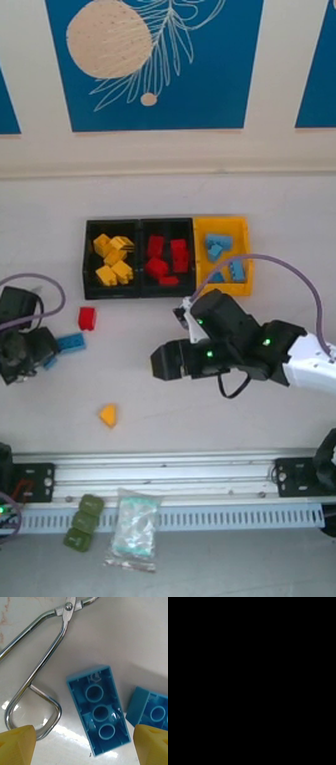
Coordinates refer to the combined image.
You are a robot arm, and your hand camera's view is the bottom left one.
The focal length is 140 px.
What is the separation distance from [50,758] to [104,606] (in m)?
0.140

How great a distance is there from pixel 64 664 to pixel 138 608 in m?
0.077

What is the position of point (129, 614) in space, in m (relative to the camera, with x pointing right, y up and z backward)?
(0.037, 0.055, -0.114)

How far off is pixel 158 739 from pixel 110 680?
44 mm

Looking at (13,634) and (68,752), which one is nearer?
(13,634)

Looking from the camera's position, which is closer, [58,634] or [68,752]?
[58,634]

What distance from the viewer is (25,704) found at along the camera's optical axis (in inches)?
4.41

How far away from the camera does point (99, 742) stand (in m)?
0.106

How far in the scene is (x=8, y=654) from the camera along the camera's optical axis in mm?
103

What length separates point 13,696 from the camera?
10.9 centimetres

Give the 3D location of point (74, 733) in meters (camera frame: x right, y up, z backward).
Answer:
(-0.008, -0.047, -0.124)

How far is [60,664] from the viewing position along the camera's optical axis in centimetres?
11.1

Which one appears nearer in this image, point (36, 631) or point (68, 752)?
point (36, 631)

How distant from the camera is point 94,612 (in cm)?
10.9

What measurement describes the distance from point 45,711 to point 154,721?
8.9 centimetres

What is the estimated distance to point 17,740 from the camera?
7.1 centimetres

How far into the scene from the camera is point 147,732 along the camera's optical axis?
3.05 inches
